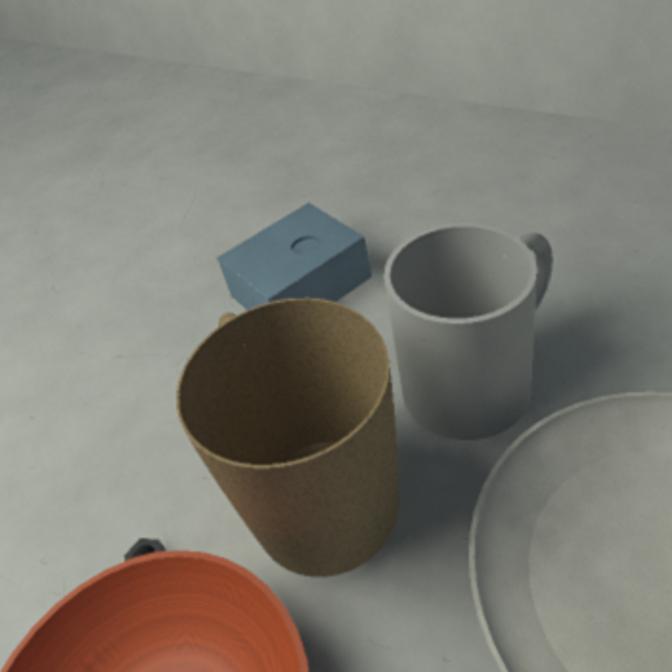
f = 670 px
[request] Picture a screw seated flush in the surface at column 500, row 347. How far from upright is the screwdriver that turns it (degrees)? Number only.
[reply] 90
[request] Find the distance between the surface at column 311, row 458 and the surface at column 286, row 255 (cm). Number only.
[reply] 23
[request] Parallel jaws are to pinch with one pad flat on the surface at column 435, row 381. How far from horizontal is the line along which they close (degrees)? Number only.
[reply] 0
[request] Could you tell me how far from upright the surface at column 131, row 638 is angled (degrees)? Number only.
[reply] 50
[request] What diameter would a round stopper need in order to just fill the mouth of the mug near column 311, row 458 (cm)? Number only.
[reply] 9
